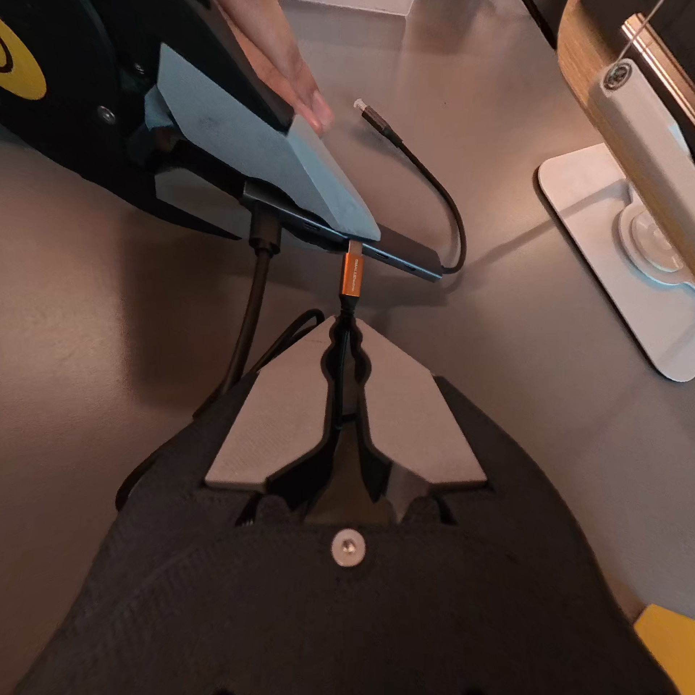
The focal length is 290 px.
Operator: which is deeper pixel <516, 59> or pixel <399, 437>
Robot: Pixel <516, 59>.
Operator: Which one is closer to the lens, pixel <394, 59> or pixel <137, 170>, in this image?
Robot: Pixel <137, 170>.
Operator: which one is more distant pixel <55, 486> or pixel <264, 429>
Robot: Pixel <55, 486>.
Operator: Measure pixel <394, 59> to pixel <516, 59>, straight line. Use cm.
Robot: ~14.7 cm.
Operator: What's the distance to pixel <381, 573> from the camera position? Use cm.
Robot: ~4.7 cm.
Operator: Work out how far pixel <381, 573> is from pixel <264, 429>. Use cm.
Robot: ~4.2 cm.
